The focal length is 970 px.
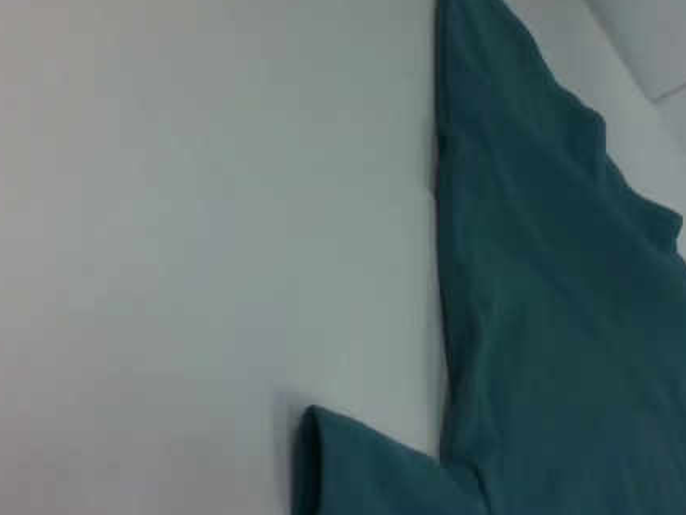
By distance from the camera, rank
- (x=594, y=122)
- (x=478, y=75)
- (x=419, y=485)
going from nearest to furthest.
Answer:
1. (x=419, y=485)
2. (x=478, y=75)
3. (x=594, y=122)

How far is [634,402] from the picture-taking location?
0.497 m

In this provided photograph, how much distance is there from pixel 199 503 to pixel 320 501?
0.045 m

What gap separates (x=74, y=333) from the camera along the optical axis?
19.6 centimetres

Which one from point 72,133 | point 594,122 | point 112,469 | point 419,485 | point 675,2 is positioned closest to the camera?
point 112,469

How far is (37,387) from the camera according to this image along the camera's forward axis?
0.599 feet

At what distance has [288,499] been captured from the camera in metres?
0.232

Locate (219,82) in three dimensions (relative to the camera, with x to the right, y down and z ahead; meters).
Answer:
(-0.037, -0.052, 0.291)

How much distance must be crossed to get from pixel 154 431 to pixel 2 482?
41 mm

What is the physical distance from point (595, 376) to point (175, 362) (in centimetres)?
29.4

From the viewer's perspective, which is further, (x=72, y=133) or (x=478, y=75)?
(x=478, y=75)

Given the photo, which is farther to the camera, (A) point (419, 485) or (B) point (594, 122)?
(B) point (594, 122)

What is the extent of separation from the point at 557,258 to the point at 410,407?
21.4 centimetres

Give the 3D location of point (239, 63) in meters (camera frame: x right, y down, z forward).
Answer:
(-0.033, -0.061, 0.306)

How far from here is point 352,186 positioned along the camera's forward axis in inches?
13.31

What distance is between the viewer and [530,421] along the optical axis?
369 mm

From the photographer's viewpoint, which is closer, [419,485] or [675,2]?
[419,485]

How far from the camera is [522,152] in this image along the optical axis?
49.7 centimetres

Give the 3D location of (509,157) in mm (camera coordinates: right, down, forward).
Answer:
(81, -49, 481)

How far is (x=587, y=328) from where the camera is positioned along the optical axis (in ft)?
1.594

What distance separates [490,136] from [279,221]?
0.206 m

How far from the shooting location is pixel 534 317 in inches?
16.71

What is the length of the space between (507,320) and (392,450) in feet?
0.443
